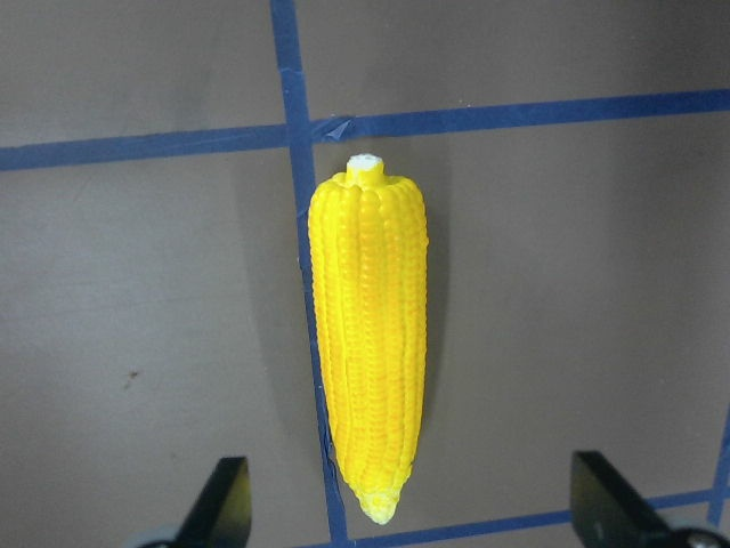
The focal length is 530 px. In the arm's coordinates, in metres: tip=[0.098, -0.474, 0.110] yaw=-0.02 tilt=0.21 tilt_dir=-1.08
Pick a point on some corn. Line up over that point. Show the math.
Corn: at (367, 344)
Where the gripper would land: (380, 370)
Gap right in the image ≈ -0.005 m
Gap up in the image ≈ 0.013 m
Image right, in the arm's axes = (cos(yaw), sin(yaw)) = (cos(-0.02), sin(-0.02)) = (1.000, -0.020)
Image up, in the arm's axes = (-sin(yaw), cos(yaw)) = (0.020, 1.000)
Move = gap right × image right + gap up × image up = -0.005 × (1.000, -0.020) + 0.013 × (0.020, 1.000) = (-0.005, 0.013) m
Goal = tip + move = (0.098, -0.474) + (-0.005, 0.013) = (0.093, -0.461) m
Distance to move = √((-0.005)² + 0.013²) = 0.014 m
Lined up before moving (within 0.02 m)? 0.014 < 0.02, so yes
